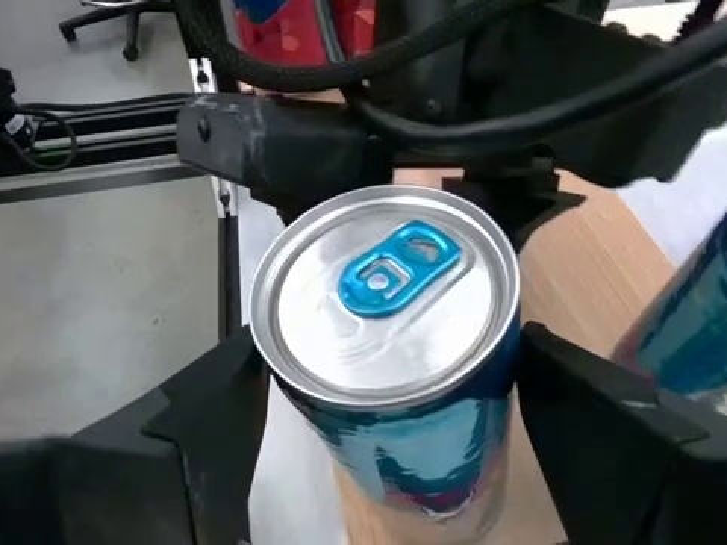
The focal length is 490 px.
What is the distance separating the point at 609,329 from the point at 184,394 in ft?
0.737

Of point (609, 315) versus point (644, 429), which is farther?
point (609, 315)

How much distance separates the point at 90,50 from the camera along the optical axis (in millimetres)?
2025

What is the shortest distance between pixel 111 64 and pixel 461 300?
2315 millimetres

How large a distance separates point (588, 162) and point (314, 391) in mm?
106

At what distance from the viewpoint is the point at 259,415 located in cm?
9.1

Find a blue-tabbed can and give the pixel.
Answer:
(386,356)

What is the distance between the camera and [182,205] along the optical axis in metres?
1.571

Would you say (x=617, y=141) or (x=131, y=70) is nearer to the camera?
(x=617, y=141)

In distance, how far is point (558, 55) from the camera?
136 millimetres

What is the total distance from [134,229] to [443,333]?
161.5 centimetres

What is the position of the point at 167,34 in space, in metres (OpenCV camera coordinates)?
(-0.854, -1.037, 2.086)

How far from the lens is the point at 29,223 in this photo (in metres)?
1.540

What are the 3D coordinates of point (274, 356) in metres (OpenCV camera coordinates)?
(-0.016, 0.015, 0.087)

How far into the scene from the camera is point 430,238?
92 millimetres

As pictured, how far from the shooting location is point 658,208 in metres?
0.486

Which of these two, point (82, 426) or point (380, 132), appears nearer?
point (380, 132)

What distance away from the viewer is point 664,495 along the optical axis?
6.7 centimetres
